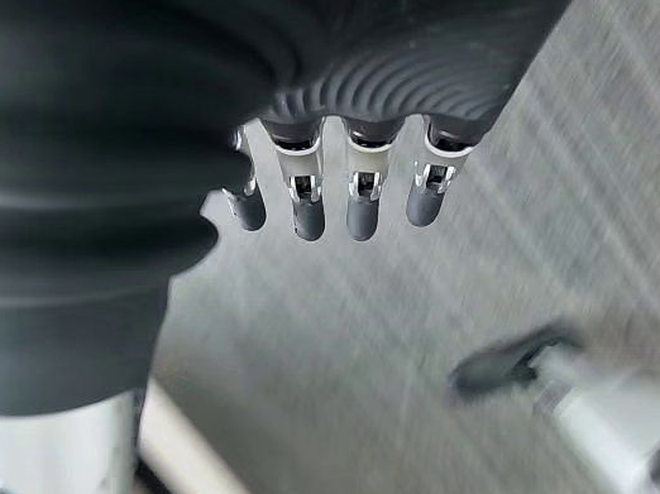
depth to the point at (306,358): 0.87 metres
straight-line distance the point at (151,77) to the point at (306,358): 0.86 metres
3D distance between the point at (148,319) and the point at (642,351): 0.76 metres
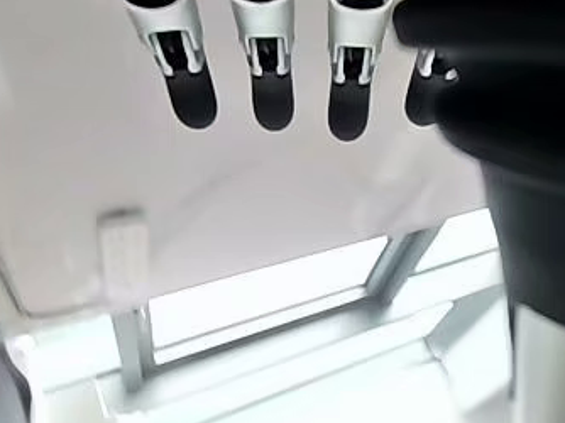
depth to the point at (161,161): 0.79 metres
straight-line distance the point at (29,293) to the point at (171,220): 0.25 metres
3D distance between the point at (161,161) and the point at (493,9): 0.76 metres
